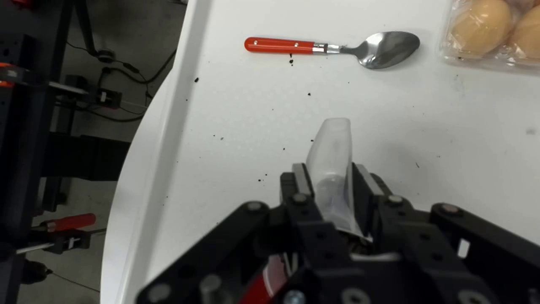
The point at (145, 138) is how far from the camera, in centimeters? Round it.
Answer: ~43 centimeters.
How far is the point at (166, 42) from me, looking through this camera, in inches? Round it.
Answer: ~53 inches.
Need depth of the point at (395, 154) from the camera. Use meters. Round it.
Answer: ~0.32 meters.
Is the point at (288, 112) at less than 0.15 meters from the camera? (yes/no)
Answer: No.
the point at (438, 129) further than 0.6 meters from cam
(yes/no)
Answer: No.
